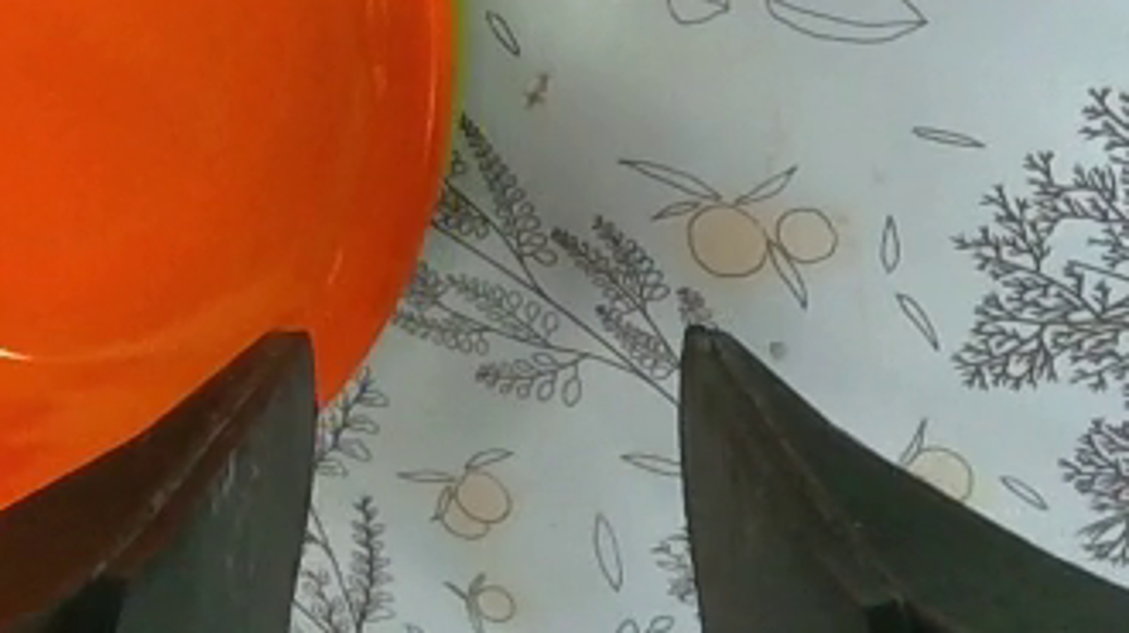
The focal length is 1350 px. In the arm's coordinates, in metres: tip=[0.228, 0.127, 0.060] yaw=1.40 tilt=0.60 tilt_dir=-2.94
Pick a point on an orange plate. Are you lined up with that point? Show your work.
Orange plate: at (1, 63)
Spot straight below the gripper: (583, 219)
Error right in the picture ~ -0.084 m
Error up in the picture ~ 0.022 m
Picture right, in the arm's axes = (cos(yaw), sin(yaw)) = (cos(1.40), sin(1.40)) = (0.170, 0.985)
Picture up, in the arm's axes = (-sin(yaw), cos(yaw)) = (-0.985, 0.170)
Move = error right * picture right + error up * picture up = -0.084 * (0.170, 0.985) + 0.022 * (-0.985, 0.170) = (-0.036, -0.079) m
New position = tip + move = (0.228, 0.127) + (-0.036, -0.079) = (0.192, 0.048) m
Length of the move = sqrt((-0.036)**2 + (-0.079)**2) = 0.087 m
Lined up (within 0.02 m)? 0.087 >= 0.02, so no
